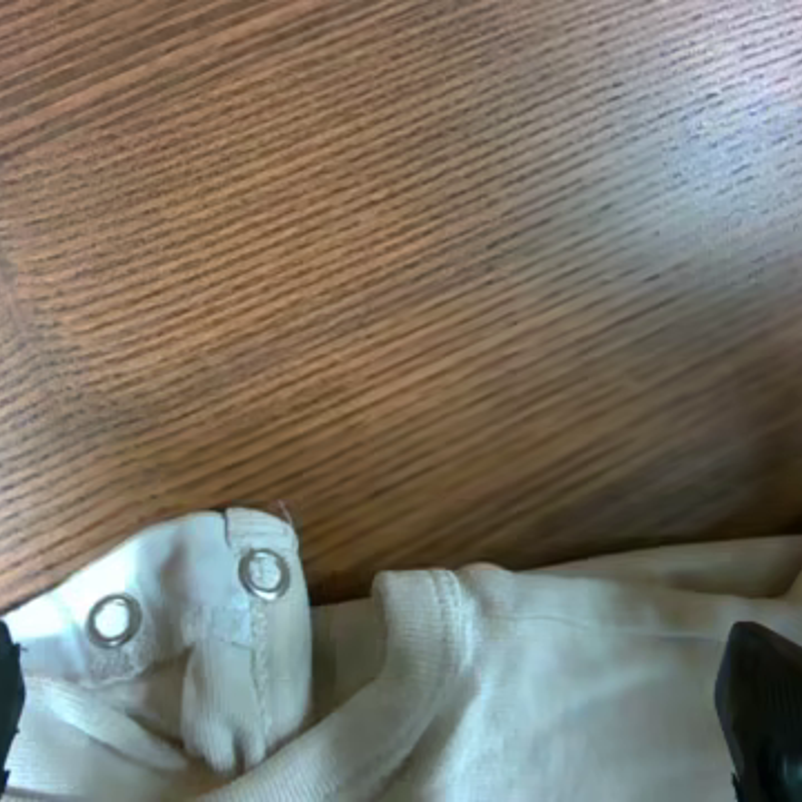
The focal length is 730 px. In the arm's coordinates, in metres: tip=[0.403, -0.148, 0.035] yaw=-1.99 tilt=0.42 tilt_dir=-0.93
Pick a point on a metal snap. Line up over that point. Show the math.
Metal snap: pixel (263, 569)
Spot straight below the gripper: (320, 555)
Error right in the image ≈ -0.011 m
Error up in the image ≈ 0.000 m
Image right, in the arm's axes = (cos(yaw), sin(yaw)) = (cos(-1.99), sin(-1.99)) = (-0.407, -0.913)
Image up, in the arm's axes = (-sin(yaw), cos(yaw)) = (0.913, -0.407)
Move = error right × image right + error up × image up = -0.011 × (-0.407, -0.913) + 0.000 × (0.913, -0.407) = (0.004, 0.010) m
New position = tip + move = (0.403, -0.148) + (0.004, 0.010) = (0.407, -0.138) m
Length of the move = √(0.004² + 0.010²) = 0.011 m
Lined up before moving (within 0.02 m)? 0.011 < 0.02, so yes
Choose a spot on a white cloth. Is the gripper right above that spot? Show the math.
White cloth: pixel (495, 682)
Spot straight below the gripper: (320, 555)
Error right in the image ≈ 0.030 m
Error up in the image ≈ -0.021 m
Image right, in the arm's axes = (cos(yaw), sin(yaw)) = (cos(-1.99), sin(-1.99)) = (-0.407, -0.913)
Image up, in the arm's axes = (-sin(yaw), cos(yaw)) = (0.913, -0.407)
Move = error right × image right + error up × image up = 0.030 × (-0.407, -0.913) + (-0.021) × (0.913, -0.407) = (-0.031, -0.019) m
New position = tip + move = (0.403, -0.148) + (-0.031, -0.019) = (0.372, -0.167) m
Length of the move = √((-0.031)² + (-0.019)²) = 0.036 m
Lined up (within 0.02 m)? 0.036 ≥ 0.02, so no
